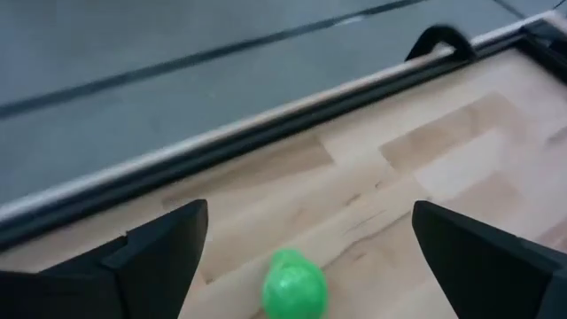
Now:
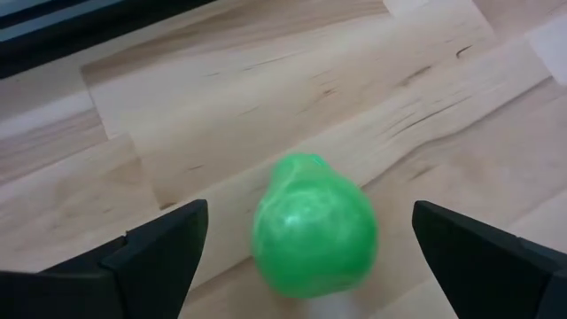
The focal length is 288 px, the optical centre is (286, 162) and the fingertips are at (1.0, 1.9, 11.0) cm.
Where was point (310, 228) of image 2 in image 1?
[292, 286]
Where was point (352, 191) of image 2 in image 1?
[313, 268]
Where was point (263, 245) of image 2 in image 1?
[268, 298]
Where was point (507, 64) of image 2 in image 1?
[404, 190]
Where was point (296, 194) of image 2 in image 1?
[285, 270]
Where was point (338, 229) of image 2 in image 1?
[307, 287]
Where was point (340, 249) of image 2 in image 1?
[308, 299]
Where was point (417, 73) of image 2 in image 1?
[353, 197]
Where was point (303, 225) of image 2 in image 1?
[289, 285]
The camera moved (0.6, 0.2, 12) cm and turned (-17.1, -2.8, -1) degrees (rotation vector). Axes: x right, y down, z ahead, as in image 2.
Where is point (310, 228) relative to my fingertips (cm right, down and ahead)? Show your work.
Match in image 1: (292, 286)
Lens distortion: small
Without the rotation = (292, 286) rotated by (17.1, 2.8, 1) degrees = (304, 194)
Disparity in y = 194 − 228 = -34 px
Pixels from centre = 194 − 162 = 32 px
Depth = (focal length × move down − pixels from centre × move ahead) ÷ disparity = (288 × 0.2 − 32 × 12) ÷ (-34) = (57.6 − 384) ÷ (-34) = -326.4 ÷ (-34) = 9.6 cm
Right of the camera = (x − centre x) × depth ÷ focal length = (310 − 286) × 9.6 ÷ 288 = 0.8 cm
Down from the camera = (y − centre y) × depth ÷ focal length = (228 − 162) × 9.6 ÷ 288 = 2.2 cm
Offset = (right, down, depth) − fingertips = (0.8, 2.2, 9.6) − (1.0, 1.9, 11.0) = (-0.2, 0.3, -1.4) cm
Between the fingers? yes
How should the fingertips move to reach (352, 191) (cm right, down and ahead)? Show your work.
Match in image 1: (313, 268)
Lens distortion: small
Without the rotation = (313, 268) rotated by (17.1, 2.8, 1) degrees = (324, 178)
Disparity in x = 324 − 352 = -28 px
Pixels from centre = 324 − 286 = 38 px
Depth = (focal length × move right − pixels from centre × move ahead) ÷ disparity = (288 × 0.6 − 38 × 12) ÷ (-28) = (172.8 − 456) ÷ (-28) = -283.2 ÷ (-28) = 10.1 cm
Right of the camera = (x − centre x) × depth ÷ focal length = (352 − 286) × 10.1 ÷ 288 = 2.3 cm
Down from the camera = (y − centre y) × depth ÷ focal length = (191 − 162) × 10.1 ÷ 288 = 1.0 cm
Offset = (right, down, depth) − fingertips = (2.3, 1.0, 10.1) − (1.0, 1.9, 11.0) = (1.3, -0.9, -0.9) cm
Between the fingers? maybe
